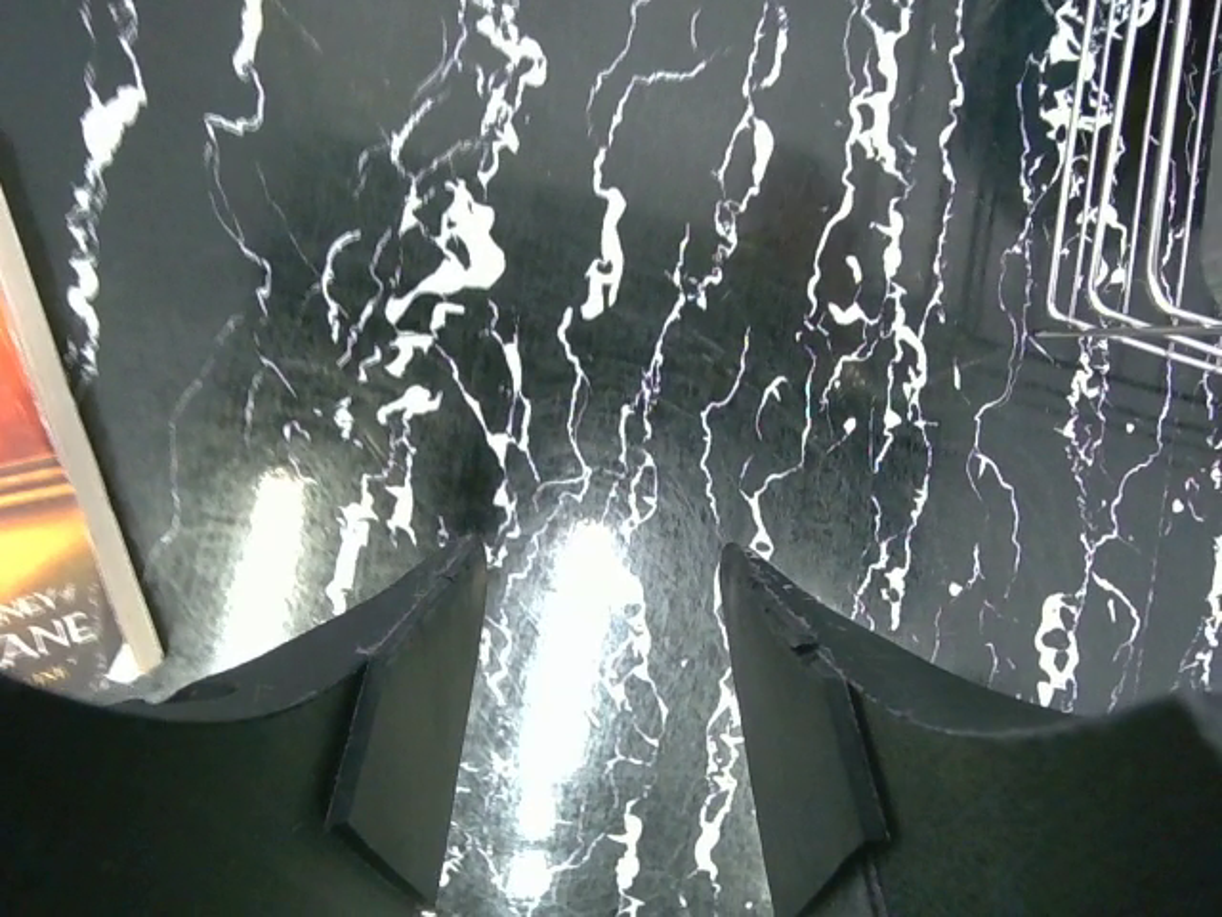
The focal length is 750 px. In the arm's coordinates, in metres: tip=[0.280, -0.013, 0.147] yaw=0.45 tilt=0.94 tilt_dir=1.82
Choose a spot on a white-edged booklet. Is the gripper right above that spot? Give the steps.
White-edged booklet: pixel (39, 478)
Going straight down, the gripper lands at: (512, 531)
Error right in the picture ~ -0.149 m
Error up in the picture ~ 0.016 m
Picture right, in the arm's axes = (cos(yaw), sin(yaw)) = (cos(0.45), sin(0.45)) = (0.900, 0.435)
Picture up, in the arm's axes = (-sin(yaw), cos(yaw)) = (-0.435, 0.900)
Move = error right * picture right + error up * picture up = -0.149 * (0.900, 0.435) + 0.016 * (-0.435, 0.900) = (-0.141, -0.050) m
Goal = tip + move = (0.280, -0.013) + (-0.141, -0.050) = (0.139, -0.063) m
Distance to move = sqrt((-0.141)**2 + (-0.050)**2) = 0.150 m
Lined up (within 0.02 m)? 0.150 >= 0.02, so no
